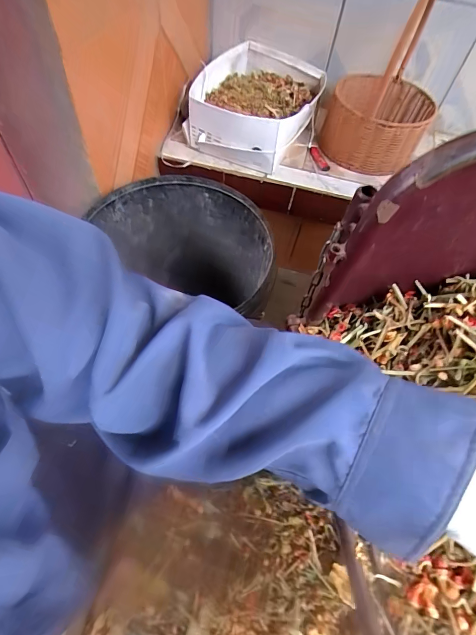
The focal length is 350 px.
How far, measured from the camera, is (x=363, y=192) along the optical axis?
0.265 m

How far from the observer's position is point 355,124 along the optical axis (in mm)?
712

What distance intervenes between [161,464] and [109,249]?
0.547 feet

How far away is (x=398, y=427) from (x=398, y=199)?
0.154 m

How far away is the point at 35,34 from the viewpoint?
0.415m

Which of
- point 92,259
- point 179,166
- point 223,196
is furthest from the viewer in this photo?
point 179,166

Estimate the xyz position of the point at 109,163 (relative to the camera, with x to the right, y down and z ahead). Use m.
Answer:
(-0.236, -0.283, 0.637)

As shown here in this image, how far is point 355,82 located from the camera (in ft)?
2.540

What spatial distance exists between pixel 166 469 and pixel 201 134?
65.7 centimetres

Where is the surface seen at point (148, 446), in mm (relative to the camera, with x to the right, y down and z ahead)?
(-71, 101, 272)

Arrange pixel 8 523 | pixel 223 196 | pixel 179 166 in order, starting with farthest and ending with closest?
pixel 179 166
pixel 223 196
pixel 8 523

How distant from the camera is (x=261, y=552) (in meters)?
0.584

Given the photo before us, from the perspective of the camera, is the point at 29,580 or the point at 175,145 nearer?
the point at 29,580

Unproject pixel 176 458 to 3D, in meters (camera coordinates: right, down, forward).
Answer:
(-0.047, 0.108, 0.267)

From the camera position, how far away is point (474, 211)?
0.938 feet

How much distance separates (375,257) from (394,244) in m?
0.025

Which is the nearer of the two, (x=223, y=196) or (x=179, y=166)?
(x=223, y=196)

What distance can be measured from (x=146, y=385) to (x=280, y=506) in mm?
512

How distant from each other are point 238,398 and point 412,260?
243 millimetres

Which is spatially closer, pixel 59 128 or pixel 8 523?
pixel 8 523

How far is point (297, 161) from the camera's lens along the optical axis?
789 mm

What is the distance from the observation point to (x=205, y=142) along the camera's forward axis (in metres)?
0.732

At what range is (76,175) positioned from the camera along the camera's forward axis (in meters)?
0.555
